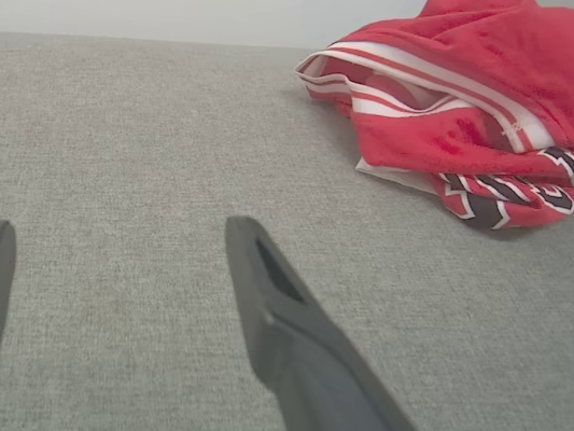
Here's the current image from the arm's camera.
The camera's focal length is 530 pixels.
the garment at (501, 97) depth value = 30.8 cm
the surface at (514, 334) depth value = 27.6 cm
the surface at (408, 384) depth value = 24.3 cm
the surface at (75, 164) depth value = 27.3 cm
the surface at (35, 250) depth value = 22.7 cm
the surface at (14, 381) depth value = 18.9 cm
